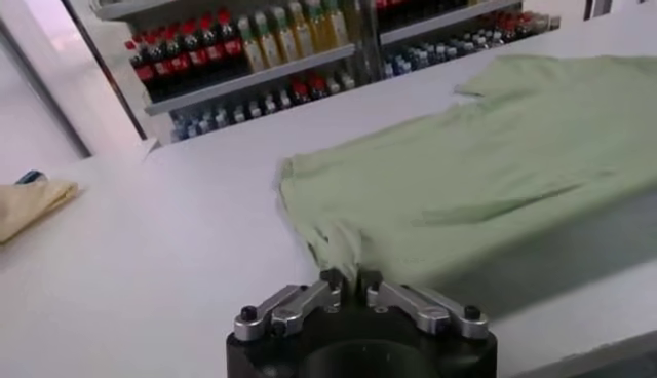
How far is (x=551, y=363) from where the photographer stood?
222 millimetres

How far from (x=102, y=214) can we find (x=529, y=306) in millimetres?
561

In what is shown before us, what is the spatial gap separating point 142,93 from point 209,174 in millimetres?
1077

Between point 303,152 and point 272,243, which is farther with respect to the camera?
point 303,152

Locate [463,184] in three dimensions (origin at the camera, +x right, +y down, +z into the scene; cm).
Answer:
(14.1, -0.9, 36.1)

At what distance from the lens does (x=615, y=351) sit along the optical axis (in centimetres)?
22.6

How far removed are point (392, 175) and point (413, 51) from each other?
1.368 m

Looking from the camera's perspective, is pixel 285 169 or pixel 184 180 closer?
pixel 285 169

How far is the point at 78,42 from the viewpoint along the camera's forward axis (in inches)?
70.08

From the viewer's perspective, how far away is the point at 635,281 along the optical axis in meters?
0.255

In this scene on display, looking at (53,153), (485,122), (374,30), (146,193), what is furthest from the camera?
(53,153)

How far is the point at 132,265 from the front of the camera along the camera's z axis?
39.0cm

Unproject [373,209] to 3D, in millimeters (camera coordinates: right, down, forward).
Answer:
(44, 17, 357)

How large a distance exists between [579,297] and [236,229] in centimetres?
33.7

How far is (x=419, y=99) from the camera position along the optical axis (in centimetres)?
58.1

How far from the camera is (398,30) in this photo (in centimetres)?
138.9

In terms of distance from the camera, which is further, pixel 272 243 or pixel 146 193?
pixel 146 193

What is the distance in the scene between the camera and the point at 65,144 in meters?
1.938

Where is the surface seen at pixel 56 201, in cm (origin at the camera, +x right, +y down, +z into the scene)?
(-45.8, 1.6, 55.6)

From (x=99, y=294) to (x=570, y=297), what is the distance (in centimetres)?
45.1

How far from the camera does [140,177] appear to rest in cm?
58.2

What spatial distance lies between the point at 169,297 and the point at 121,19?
1.612 metres

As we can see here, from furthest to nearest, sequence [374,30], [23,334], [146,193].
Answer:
[374,30], [146,193], [23,334]
